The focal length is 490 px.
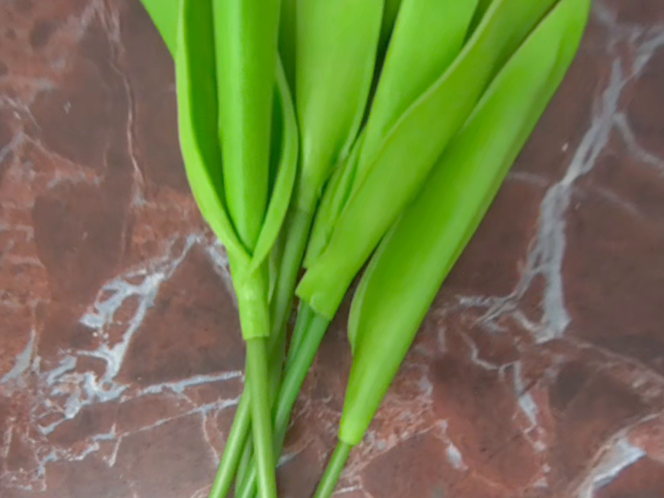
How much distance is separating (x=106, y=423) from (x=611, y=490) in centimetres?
15.5

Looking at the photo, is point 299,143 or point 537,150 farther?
point 537,150

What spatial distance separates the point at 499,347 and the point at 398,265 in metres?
0.04

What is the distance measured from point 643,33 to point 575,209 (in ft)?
0.16

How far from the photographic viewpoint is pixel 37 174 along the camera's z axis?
16.1 cm

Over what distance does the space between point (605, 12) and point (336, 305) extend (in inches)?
4.30

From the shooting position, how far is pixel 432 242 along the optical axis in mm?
121

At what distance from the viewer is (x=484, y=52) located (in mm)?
114

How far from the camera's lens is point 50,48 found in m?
0.16

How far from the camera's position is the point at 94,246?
15.7cm

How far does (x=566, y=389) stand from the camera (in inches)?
5.48

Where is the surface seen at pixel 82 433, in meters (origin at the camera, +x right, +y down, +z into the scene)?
(-0.080, 0.056, 0.152)

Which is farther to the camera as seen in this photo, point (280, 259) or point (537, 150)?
point (537, 150)

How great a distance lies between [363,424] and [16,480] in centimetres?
11.6

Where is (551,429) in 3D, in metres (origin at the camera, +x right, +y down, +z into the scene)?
(0.065, 0.050, 0.139)

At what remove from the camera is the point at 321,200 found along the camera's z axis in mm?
122

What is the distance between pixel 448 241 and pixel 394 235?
0.044 ft

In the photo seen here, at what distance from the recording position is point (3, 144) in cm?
16.2

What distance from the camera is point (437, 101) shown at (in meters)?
0.11

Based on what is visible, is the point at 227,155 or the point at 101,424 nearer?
the point at 227,155

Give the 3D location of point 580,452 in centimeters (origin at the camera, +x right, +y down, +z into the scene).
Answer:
(7.3, 5.6, 13.7)
